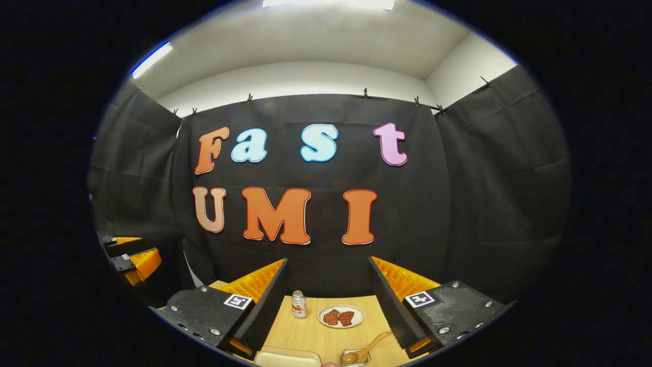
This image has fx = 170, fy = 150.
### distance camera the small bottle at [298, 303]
456mm

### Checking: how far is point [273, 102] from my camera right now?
793mm

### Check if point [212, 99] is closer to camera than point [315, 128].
Nope

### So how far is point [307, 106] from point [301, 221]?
682mm

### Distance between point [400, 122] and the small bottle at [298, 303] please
1093mm

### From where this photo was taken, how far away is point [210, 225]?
721mm

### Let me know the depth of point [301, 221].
730mm

